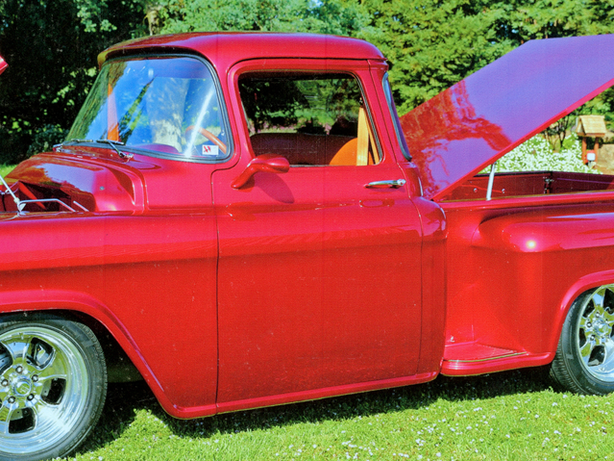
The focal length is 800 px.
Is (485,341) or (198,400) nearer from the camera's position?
(198,400)

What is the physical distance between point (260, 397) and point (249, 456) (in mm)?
295

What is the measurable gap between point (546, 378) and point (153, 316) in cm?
290

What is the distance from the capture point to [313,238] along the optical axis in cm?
407

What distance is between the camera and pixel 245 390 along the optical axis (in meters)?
4.01

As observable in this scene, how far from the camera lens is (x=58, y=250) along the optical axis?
11.6ft

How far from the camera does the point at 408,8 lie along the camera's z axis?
26.3 m

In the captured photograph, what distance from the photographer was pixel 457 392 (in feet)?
16.9

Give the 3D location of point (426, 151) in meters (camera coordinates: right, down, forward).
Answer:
(0.76, -0.51, 5.19)

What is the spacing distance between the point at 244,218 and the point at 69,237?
0.86 meters

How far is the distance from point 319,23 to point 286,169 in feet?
51.2

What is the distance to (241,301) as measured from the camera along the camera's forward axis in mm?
3919

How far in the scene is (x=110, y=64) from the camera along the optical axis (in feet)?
15.3

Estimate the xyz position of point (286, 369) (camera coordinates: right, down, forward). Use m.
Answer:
(-0.10, 0.70, 4.08)

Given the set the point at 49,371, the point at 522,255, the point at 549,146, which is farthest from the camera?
the point at 549,146

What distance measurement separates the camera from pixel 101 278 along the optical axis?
11.9 feet

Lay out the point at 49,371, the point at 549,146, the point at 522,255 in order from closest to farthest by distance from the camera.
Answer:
the point at 49,371, the point at 522,255, the point at 549,146

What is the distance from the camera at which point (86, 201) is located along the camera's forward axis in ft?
13.1

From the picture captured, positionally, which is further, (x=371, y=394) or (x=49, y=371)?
(x=371, y=394)

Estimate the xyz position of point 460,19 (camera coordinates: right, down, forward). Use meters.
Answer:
(5.03, -6.90, 26.40)

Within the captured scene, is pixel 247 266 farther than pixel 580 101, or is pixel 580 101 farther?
pixel 580 101

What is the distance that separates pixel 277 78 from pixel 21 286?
1794 millimetres

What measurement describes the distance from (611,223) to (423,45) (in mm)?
22240
